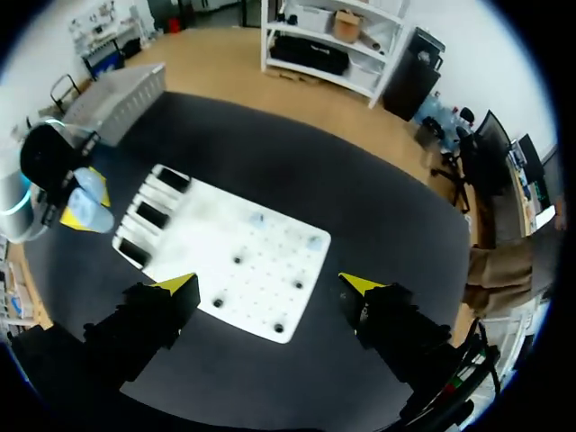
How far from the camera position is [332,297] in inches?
8.91

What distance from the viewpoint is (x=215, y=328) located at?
20.2cm

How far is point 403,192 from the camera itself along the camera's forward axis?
0.960ft

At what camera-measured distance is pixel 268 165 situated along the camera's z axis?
0.289m

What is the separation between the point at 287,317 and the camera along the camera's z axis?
0.688ft

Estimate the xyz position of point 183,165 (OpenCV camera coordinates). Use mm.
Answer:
(-151, -74, 280)

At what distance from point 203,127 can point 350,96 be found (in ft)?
5.655

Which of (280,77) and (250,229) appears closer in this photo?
(250,229)

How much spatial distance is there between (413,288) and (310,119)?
136.7 centimetres

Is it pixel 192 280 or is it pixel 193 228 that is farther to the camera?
pixel 193 228

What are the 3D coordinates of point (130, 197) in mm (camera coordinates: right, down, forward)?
(-243, -21, 252)

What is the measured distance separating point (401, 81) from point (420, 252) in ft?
5.794

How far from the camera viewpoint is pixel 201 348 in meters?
0.189

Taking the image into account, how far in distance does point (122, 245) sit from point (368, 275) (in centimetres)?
34.9

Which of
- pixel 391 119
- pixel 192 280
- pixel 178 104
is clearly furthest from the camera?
pixel 391 119

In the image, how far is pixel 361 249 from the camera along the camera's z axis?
0.825 feet

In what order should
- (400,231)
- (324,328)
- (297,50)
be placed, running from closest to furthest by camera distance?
(324,328) < (400,231) < (297,50)

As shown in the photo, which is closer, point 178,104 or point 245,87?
point 178,104

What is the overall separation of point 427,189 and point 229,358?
46.0 centimetres

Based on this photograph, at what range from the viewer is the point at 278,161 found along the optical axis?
292 millimetres

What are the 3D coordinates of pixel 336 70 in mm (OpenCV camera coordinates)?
(560, -1298, 1356)

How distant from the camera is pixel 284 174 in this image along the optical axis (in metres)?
0.285

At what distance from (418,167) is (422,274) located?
1.466 meters
